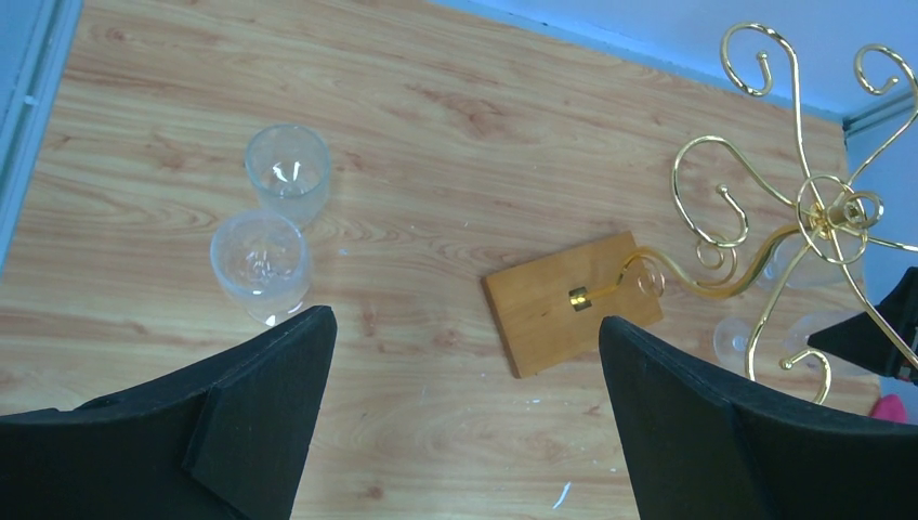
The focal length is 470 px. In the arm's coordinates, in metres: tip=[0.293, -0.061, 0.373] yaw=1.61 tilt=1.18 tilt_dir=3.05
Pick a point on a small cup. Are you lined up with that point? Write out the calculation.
Small cup: at (259, 251)
Going straight down, the gripper lands at: (362, 374)
Error right in the picture ≈ -0.092 m
Error up in the picture ≈ 0.073 m
Picture right, in the arm's axes = (cos(yaw), sin(yaw)) = (cos(1.61), sin(1.61)) = (-0.039, 0.999)
Picture up, in the arm's axes = (-sin(yaw), cos(yaw)) = (-0.999, -0.039)
Move = error right × picture right + error up × picture up = -0.092 × (-0.039, 0.999) + 0.073 × (-0.999, -0.039) = (-0.069, -0.095) m
Target = tip + move = (0.293, -0.061) + (-0.069, -0.095) = (0.224, -0.156) m
Length of the move = √((-0.069)² + (-0.095)²) = 0.117 m
Lined up (within 0.02 m)? 0.117 ≥ 0.02, so no
